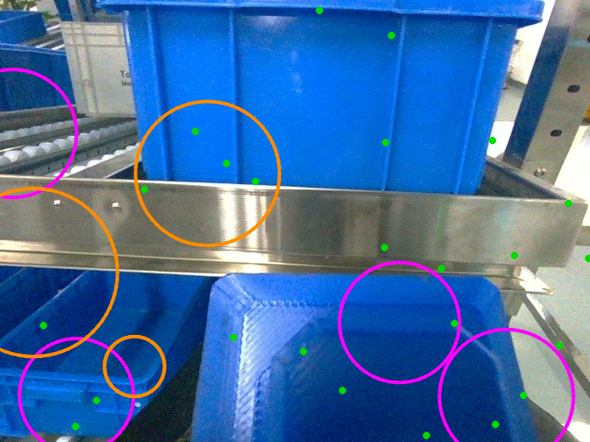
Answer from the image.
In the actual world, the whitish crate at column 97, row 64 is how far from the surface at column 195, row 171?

That's roughly 787 millimeters.

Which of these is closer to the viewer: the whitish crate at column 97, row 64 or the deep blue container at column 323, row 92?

Should be the deep blue container.

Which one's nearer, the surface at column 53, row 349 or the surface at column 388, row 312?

That's the surface at column 388, row 312.

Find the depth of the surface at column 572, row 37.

It's about 376 millimeters away.

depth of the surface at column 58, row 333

The depth is 834 millimeters.

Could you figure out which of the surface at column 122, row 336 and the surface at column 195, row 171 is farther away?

The surface at column 122, row 336 is the farther one.

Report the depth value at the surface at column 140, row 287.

I'd estimate 1010 millimeters.

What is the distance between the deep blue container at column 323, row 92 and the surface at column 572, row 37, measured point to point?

My estimate is 276 millimeters.

